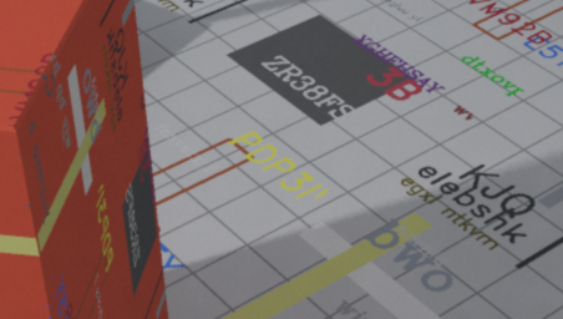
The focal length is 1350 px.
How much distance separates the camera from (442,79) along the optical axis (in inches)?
22.57

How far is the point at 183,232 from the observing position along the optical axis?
500 millimetres

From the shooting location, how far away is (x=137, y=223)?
0.396 m

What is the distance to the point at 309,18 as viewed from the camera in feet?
2.011
